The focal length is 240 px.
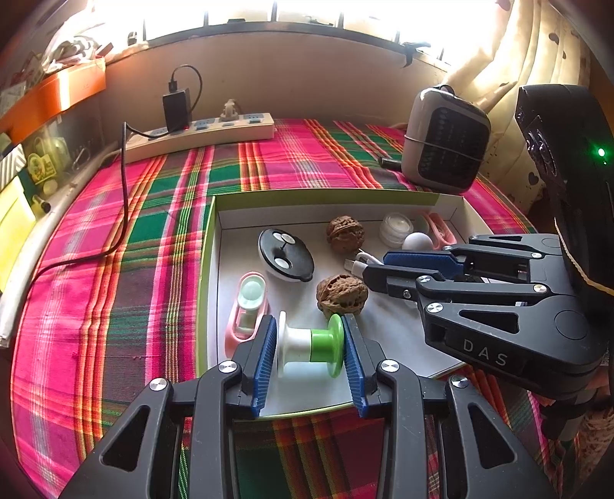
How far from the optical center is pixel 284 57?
0.34m

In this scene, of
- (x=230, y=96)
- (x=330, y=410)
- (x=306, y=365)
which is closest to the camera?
(x=330, y=410)

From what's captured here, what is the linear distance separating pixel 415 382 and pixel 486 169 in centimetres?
78.1

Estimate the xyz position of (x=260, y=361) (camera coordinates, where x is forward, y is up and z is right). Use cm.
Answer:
(8.3, -3.8, -1.8)

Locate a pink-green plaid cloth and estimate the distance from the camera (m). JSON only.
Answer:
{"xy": [115, 269], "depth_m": 0.149}

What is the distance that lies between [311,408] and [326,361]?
3.0 centimetres

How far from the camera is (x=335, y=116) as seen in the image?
1.491 feet

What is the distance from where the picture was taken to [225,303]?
0.468 feet

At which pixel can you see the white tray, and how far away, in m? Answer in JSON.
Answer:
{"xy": [384, 326], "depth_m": 0.144}

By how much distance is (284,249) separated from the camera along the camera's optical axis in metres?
0.14

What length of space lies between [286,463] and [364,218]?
19.1cm

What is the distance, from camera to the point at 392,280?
0.431 ft

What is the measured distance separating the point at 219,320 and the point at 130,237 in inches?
5.02

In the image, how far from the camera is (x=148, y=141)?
0.27m

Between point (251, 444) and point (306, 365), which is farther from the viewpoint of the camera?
point (306, 365)

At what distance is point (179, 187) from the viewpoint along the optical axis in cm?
22.6

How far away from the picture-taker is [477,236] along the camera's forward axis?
0.14 metres

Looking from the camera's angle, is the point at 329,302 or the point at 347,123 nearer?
the point at 329,302

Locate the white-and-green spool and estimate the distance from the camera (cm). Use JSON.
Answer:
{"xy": [311, 346], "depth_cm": 10.4}

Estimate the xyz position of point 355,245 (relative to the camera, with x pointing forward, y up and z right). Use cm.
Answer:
(16.8, 1.1, 3.5)
